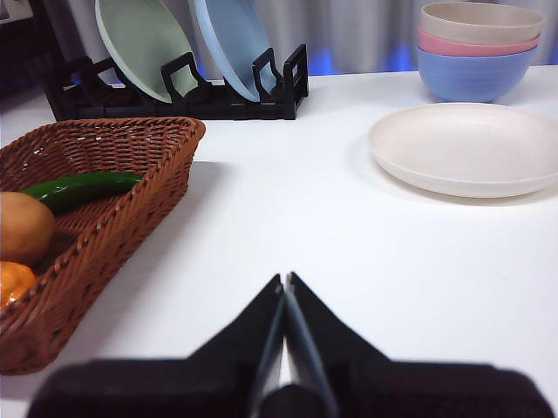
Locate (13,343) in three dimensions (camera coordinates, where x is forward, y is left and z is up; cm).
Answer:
(21.7, 15.1, -7.5)

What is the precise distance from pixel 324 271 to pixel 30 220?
0.708 ft

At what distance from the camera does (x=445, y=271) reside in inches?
11.24

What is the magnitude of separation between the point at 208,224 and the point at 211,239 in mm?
26

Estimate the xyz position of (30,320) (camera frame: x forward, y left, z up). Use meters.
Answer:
(0.204, 0.132, -0.059)

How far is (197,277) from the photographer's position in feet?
1.008

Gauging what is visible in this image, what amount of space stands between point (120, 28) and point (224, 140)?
0.789 ft

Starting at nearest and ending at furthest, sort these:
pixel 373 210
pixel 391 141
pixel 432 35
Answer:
1. pixel 373 210
2. pixel 391 141
3. pixel 432 35

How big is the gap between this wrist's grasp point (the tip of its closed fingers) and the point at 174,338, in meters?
0.164

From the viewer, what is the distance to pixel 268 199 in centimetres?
39.6

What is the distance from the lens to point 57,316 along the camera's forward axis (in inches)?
9.51

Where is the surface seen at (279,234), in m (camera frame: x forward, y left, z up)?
(0.345, 0.006, -0.024)

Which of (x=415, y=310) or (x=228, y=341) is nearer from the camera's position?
(x=228, y=341)

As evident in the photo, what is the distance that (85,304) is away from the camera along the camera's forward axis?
27.4 centimetres

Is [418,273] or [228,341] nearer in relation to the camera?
[228,341]

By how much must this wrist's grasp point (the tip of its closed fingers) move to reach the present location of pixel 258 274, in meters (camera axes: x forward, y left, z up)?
(0.179, 0.022, -0.022)

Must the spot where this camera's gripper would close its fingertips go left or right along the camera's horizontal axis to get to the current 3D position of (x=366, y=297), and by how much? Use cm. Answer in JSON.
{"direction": "right", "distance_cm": 5.5}

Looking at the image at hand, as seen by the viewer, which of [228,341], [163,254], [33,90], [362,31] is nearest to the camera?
[228,341]

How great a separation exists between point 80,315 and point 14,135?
514 millimetres

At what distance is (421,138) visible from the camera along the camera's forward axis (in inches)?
18.40

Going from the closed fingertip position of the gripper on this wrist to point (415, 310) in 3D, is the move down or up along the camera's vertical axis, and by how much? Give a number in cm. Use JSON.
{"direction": "down", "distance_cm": 3.8}

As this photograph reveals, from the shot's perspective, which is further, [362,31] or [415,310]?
[362,31]

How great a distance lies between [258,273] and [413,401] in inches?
10.09

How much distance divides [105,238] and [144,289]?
2.44 inches

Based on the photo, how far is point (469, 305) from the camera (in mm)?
257

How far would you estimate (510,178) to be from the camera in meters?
0.378

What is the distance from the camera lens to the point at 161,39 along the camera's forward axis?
2.176 ft
